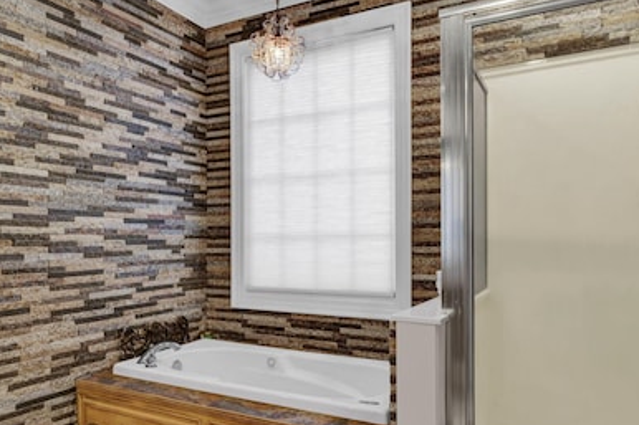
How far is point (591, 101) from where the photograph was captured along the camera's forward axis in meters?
2.16

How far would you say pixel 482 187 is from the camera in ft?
6.28

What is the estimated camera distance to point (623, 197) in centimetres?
206

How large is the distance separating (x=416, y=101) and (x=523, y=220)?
3.66 ft

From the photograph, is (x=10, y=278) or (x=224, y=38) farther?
(x=224, y=38)

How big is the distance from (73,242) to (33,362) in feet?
2.10

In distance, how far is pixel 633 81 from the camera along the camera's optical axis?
6.56 ft

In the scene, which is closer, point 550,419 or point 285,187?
point 550,419

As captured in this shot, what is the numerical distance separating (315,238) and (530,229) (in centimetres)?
145

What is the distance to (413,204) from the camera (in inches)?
114

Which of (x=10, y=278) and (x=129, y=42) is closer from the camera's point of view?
(x=10, y=278)

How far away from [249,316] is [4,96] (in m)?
1.94

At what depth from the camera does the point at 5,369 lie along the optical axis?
2203mm

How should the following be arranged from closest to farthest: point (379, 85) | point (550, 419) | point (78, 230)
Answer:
point (550, 419) < point (78, 230) < point (379, 85)

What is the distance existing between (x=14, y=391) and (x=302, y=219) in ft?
6.18

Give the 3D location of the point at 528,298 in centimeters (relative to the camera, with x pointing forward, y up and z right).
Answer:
(218, -37, 87)

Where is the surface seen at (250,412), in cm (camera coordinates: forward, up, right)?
(209, -86, -30)

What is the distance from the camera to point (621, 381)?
2.09m

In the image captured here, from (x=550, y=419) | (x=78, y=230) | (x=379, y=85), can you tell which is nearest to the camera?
(x=550, y=419)

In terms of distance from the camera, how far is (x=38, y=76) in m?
2.45

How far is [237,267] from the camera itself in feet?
11.3

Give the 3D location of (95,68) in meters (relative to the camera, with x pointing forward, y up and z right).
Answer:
(2.77, 0.81, -1.27)

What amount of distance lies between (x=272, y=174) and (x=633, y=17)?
6.97 ft
